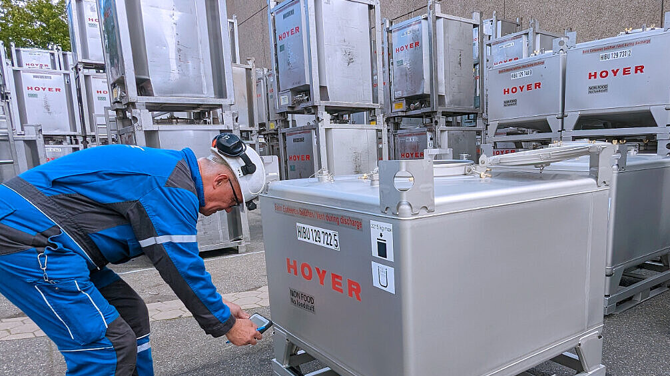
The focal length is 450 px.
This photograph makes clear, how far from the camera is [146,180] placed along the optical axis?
178 cm

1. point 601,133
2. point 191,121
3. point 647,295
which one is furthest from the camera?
point 191,121

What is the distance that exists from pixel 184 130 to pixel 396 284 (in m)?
4.44

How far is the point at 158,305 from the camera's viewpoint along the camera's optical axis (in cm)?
398

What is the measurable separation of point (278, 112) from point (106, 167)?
5670mm

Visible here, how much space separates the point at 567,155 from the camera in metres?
1.99

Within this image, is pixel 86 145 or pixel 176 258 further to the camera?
pixel 86 145

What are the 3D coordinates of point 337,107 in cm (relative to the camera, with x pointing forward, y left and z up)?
(662, -6, 116)

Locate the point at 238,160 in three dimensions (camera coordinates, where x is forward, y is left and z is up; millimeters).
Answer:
(1922, 391, 110)

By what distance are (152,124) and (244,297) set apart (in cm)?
239

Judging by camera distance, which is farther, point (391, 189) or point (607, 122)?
point (607, 122)

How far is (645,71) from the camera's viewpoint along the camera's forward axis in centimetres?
427

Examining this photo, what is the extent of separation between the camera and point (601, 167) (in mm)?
2038

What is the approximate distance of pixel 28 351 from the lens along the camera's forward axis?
10.4 ft

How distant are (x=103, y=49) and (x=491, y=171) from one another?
5016mm

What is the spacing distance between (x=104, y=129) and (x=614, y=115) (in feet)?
28.8

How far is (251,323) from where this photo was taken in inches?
77.3

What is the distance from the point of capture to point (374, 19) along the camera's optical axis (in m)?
6.85

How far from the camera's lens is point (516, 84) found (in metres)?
5.64

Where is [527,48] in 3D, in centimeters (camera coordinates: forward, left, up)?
(743, -326, 234)

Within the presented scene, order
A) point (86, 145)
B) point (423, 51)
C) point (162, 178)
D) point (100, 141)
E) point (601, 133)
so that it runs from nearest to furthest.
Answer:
point (162, 178), point (601, 133), point (423, 51), point (100, 141), point (86, 145)

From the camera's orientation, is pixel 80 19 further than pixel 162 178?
Yes

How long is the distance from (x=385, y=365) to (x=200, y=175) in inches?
41.7
